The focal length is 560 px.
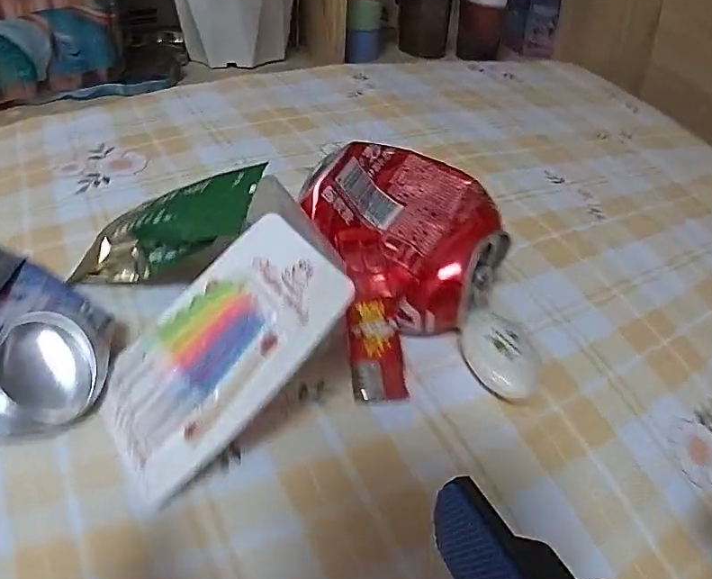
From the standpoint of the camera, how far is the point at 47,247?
28.5 cm

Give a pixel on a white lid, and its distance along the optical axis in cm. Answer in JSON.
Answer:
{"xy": [498, 353], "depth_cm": 24.6}

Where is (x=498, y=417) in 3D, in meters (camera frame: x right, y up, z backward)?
(0.065, -0.055, -0.238)

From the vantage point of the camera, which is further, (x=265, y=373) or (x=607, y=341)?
(x=607, y=341)

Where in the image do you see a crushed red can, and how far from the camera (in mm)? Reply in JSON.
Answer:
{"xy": [403, 236], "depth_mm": 269}

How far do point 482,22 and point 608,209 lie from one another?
15.95 inches

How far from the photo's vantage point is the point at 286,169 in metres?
0.376

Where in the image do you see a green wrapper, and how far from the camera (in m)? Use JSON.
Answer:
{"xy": [178, 227], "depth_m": 0.240}

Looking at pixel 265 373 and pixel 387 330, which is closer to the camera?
pixel 265 373

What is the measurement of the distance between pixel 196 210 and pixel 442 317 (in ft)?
0.401

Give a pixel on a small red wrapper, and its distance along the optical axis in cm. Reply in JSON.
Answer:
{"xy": [376, 348], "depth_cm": 23.7}

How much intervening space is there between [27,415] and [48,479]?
2.7cm

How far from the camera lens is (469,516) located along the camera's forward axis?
0.100 metres

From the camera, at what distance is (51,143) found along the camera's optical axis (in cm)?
38.3

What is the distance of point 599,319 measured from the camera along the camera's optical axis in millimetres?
301

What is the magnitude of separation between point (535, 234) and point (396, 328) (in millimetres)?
160

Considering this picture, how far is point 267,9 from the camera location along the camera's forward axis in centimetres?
56.9

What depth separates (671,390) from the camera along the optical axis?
0.267m

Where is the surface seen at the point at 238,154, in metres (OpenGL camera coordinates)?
(-0.082, 0.098, -0.384)

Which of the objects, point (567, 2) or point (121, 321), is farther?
point (567, 2)

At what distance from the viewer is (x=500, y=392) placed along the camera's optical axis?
242 millimetres

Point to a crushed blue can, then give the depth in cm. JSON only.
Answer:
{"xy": [3, 335], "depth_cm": 19.4}
